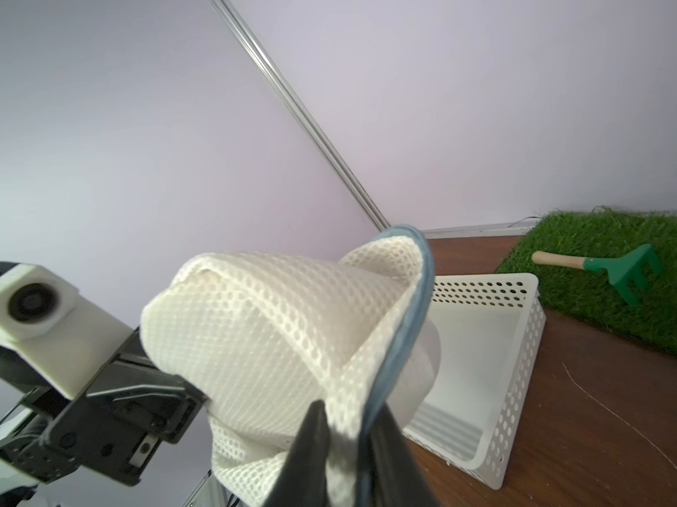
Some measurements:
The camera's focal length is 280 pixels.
Camera-to-spot at (367, 205) range? A rough figure will do. About 36 inches
What is the depth value of the spot at (144, 274)? A rough figure will do. About 26 inches
Find the depth of the spot at (130, 45). A rough figure will do. About 25 inches
Depth to the spot at (564, 114), please. A rough figure will do. About 16 inches
Tell me which of the spot at (309, 127) and the spot at (587, 329) sits nearer to the lens. The spot at (587, 329)
